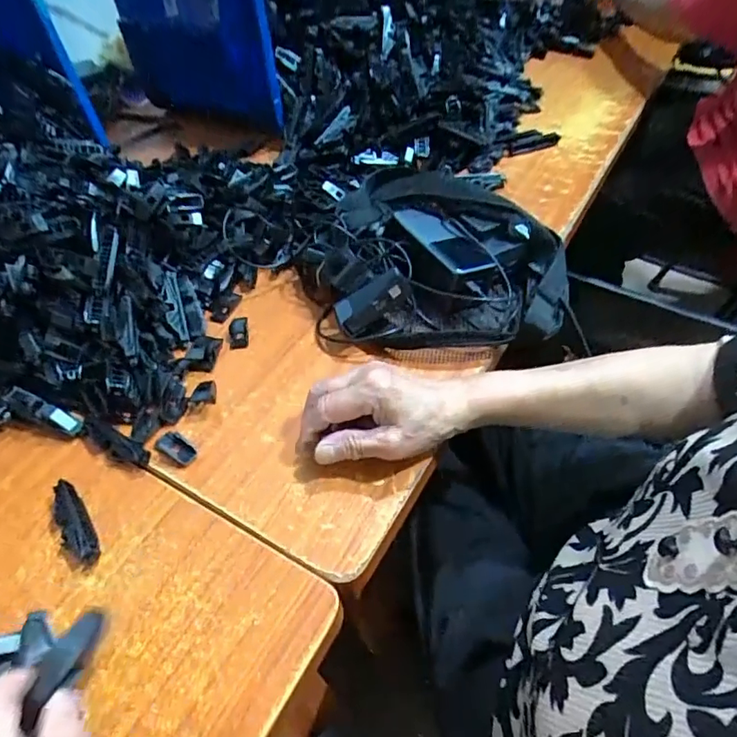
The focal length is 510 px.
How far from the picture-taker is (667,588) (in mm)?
245

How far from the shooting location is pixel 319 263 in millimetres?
546

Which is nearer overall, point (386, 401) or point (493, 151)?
point (386, 401)

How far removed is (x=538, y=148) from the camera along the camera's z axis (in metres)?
0.80

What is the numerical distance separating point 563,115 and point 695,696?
88.7 cm

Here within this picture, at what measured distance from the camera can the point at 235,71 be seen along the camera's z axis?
2.430 feet

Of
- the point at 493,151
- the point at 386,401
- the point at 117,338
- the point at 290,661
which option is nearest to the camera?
the point at 290,661

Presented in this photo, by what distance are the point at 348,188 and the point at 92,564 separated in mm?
548

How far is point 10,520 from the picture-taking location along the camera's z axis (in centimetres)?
41.3

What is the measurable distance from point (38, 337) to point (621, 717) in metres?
0.51

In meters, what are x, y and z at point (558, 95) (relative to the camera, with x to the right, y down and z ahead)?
(0.340, -0.487, 0.919)

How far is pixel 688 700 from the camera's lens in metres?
0.19

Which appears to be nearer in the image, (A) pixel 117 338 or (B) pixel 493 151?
(A) pixel 117 338

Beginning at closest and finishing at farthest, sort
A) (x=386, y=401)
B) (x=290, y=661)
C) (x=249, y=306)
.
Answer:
(x=290, y=661), (x=386, y=401), (x=249, y=306)

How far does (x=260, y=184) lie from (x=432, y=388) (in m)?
0.40

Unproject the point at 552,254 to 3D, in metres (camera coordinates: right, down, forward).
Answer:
(0.196, -0.121, 0.549)

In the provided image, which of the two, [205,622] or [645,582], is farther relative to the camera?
[205,622]

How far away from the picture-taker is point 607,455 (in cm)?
53.2

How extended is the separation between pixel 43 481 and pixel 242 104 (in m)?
0.67

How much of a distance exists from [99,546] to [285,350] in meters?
0.23

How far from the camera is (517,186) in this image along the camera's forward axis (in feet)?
2.33

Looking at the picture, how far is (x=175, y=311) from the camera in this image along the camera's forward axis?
521mm

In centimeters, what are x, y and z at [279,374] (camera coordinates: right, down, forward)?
(-8.5, 0.6, 49.3)
